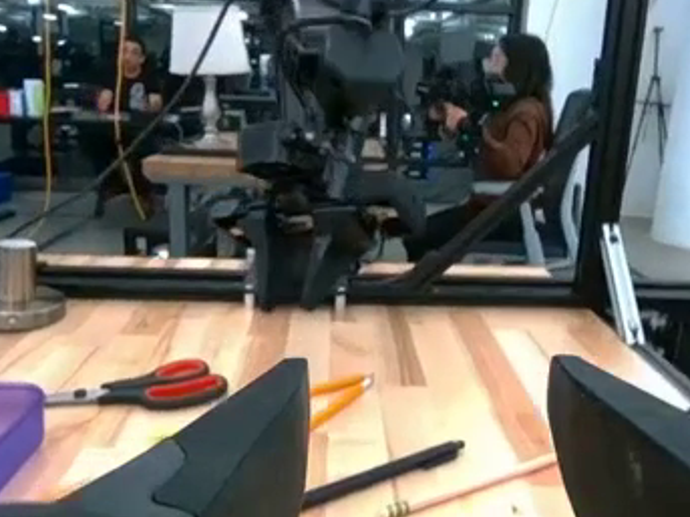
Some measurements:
Along the approach direction, how far must the gripper still advance to reach the black pen at x=437, y=455? Reply in plain English.
Estimated 11.8 inches.
Left or right of the gripper: the black pen at x=437, y=455? Reply in plain English.
Right for the black pen at x=437, y=455.
how much distance between gripper fingers and the pencil at x=397, y=509
Reply in plain English.
I estimate 13.0 inches.
